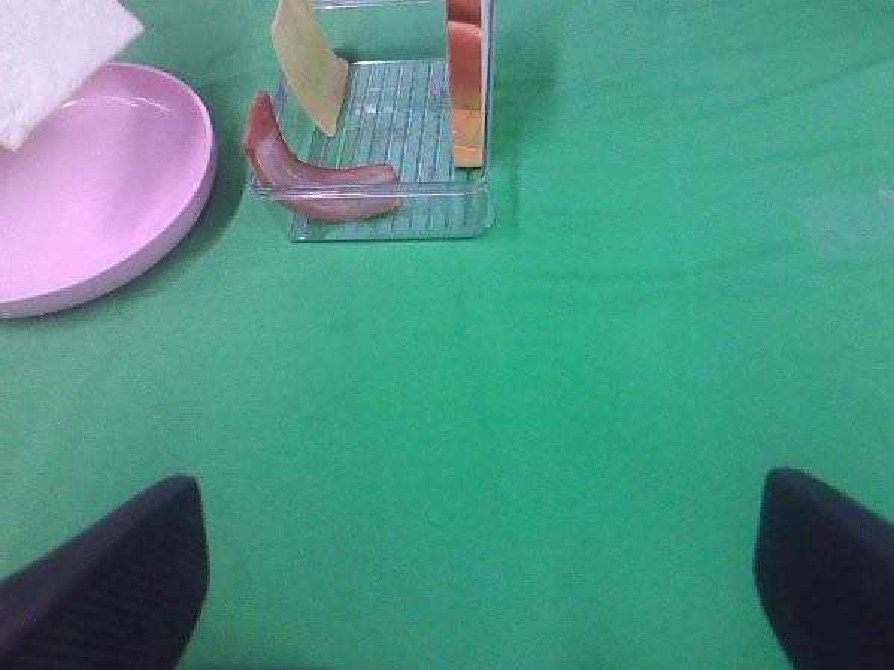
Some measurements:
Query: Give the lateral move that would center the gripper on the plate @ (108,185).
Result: The off-center distance of the plate @ (108,185) from the gripper centerline is 22 cm left.
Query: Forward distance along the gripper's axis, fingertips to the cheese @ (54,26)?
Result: Ignoring sideways offset, the cheese @ (54,26) is ahead of the fingertips along the gripper's axis by 31 cm.
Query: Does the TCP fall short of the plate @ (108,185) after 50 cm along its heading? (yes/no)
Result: no
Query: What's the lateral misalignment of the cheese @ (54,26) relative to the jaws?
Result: Compared with the fingertips, the cheese @ (54,26) sits off to the side by 21 cm left.
